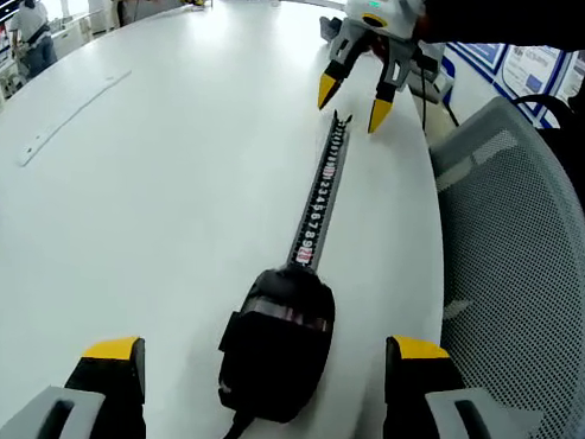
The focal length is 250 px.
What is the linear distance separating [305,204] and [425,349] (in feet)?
0.565

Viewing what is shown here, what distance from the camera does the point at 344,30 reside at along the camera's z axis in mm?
245

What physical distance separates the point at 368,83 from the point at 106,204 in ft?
1.639

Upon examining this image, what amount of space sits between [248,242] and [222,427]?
0.151 meters

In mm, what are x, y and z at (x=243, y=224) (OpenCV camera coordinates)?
(-43, 5, 219)

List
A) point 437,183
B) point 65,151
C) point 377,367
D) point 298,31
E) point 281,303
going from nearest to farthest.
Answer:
point 281,303
point 377,367
point 65,151
point 437,183
point 298,31

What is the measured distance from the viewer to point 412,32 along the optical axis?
7.81 inches

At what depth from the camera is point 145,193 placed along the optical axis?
0.220 meters

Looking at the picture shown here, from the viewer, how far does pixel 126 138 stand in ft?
0.862

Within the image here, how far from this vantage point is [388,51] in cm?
24.0

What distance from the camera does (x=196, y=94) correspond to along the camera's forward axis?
33.6 centimetres

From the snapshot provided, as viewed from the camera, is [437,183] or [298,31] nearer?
[437,183]

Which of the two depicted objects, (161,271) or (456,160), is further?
(456,160)

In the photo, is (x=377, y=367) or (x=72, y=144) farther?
(x=72, y=144)

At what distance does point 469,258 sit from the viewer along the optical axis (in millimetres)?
245

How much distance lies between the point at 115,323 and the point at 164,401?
72 mm

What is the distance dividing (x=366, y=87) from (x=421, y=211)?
301mm

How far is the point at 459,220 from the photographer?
0.936 feet

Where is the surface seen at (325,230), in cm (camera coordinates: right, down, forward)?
(3.0, 1.0, 22.6)

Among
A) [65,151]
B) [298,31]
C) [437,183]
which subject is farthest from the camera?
[298,31]

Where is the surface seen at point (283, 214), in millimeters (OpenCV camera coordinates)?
(-9, -5, 233)

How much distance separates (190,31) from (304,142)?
2.126 feet

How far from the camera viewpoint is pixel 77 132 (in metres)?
0.262
